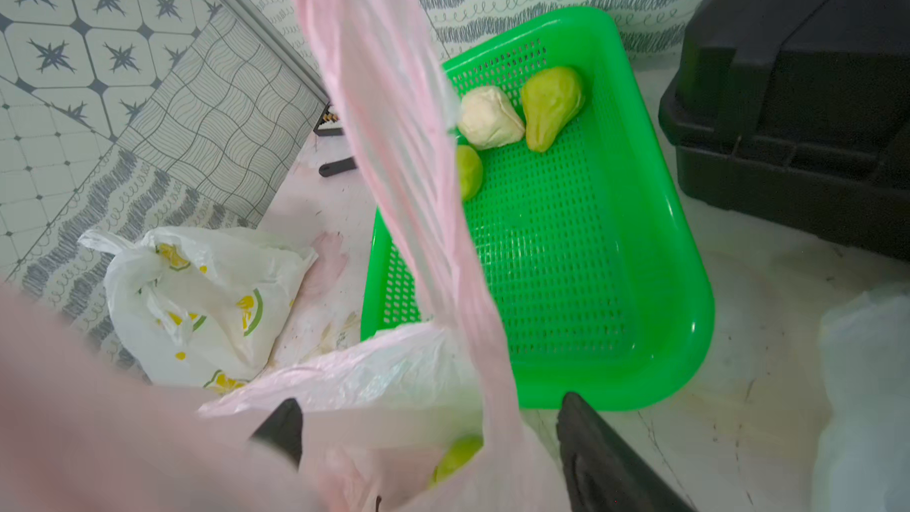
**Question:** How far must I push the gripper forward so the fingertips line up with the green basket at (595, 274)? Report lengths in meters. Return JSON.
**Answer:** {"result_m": 0.204}

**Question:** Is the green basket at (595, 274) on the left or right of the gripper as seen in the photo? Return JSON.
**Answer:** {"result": "right"}

